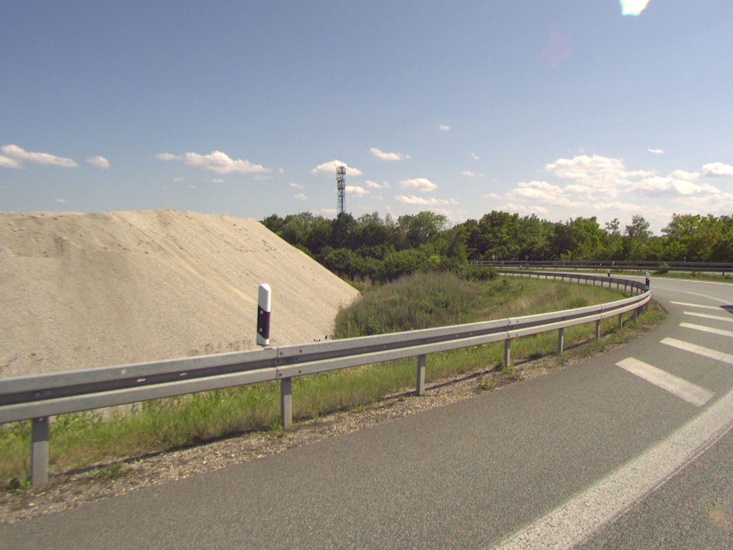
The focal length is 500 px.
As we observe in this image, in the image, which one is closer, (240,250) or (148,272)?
(148,272)

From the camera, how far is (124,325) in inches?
995

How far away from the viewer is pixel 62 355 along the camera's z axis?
74.5ft

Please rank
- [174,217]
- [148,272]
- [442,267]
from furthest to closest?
[442,267] > [174,217] > [148,272]

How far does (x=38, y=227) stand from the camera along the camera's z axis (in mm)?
28870

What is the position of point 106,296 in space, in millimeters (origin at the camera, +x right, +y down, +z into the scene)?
(-13105, 1001, 26460)

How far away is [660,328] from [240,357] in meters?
20.8

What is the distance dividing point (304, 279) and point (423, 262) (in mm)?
17809

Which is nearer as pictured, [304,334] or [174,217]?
[304,334]

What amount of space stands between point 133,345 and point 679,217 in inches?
2693

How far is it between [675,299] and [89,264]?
95.7 feet

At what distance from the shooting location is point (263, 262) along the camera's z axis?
43.4m

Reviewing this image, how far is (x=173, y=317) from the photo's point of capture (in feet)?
89.3

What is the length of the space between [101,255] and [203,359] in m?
8.80

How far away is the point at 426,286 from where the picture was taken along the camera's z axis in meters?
41.1

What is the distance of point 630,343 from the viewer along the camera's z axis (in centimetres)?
979

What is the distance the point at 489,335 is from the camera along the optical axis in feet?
23.5

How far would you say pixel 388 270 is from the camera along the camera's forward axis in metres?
60.9

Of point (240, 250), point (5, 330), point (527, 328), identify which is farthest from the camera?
point (240, 250)

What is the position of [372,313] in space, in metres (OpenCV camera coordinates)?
(0.47, 2.76, 37.29)

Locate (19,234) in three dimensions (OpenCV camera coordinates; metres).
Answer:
(-18.38, -2.11, 27.97)

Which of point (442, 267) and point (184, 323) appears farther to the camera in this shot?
point (442, 267)

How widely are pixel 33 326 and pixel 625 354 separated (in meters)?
24.4
